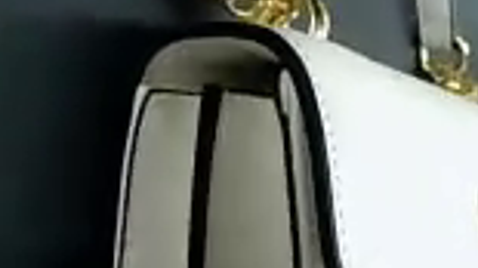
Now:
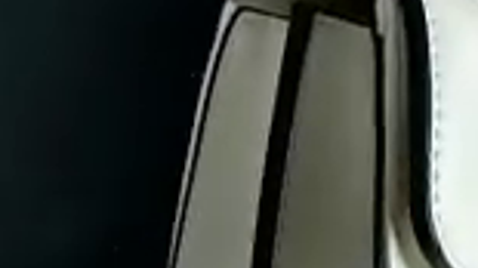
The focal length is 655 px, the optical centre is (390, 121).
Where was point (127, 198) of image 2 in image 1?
[58, 241]
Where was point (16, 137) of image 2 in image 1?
out of view
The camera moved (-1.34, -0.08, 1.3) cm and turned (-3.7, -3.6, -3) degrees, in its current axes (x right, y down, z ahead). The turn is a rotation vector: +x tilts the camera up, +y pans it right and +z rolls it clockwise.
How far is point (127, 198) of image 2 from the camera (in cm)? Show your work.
Same point in image 1: (58, 241)
Lens distortion: too large to triangulate
Depth by eye ~ 11.5 cm
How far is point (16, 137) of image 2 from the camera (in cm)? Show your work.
Same point in image 1: out of view, so can't triangulate
Depth by eye ~ 9.3 cm
